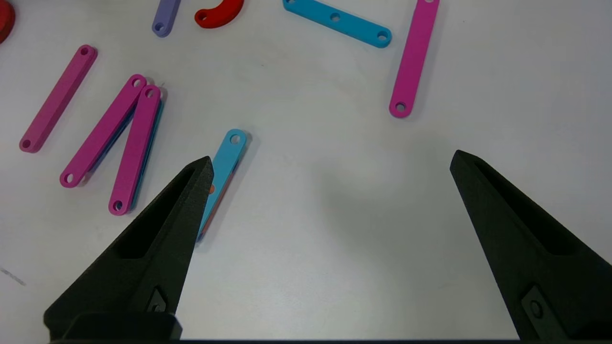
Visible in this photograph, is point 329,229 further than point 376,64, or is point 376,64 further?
point 376,64

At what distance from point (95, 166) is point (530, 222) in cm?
35.3

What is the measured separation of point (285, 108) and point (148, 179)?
148 millimetres

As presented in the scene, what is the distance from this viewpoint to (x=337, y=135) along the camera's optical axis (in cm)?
28.5

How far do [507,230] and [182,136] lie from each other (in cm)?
28.5

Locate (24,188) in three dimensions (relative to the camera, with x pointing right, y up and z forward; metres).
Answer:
(-0.287, -0.012, 0.312)

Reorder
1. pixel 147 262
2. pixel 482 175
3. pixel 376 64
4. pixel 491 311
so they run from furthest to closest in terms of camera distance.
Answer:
1. pixel 376 64
2. pixel 491 311
3. pixel 482 175
4. pixel 147 262

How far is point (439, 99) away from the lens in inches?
11.05

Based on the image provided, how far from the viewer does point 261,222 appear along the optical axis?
0.905 ft

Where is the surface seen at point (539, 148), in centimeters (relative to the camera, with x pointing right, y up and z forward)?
(19.7, 2.4, 26.3)

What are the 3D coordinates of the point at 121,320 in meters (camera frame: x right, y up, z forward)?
(-0.037, -0.029, 0.062)

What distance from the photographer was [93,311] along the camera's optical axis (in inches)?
2.54

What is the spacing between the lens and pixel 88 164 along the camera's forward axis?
0.972 feet

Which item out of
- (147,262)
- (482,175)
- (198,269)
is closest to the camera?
(147,262)

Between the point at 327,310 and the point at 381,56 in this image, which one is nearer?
the point at 327,310

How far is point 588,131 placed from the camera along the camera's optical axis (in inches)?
10.29

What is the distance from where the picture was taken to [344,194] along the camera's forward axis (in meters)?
0.273

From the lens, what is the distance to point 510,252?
0.282 feet

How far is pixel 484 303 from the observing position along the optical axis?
243 mm

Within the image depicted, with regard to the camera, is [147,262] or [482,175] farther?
[482,175]

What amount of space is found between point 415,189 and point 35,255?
0.361 metres

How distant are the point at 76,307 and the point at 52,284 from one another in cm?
30.0

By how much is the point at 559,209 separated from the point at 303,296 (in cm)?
22.2
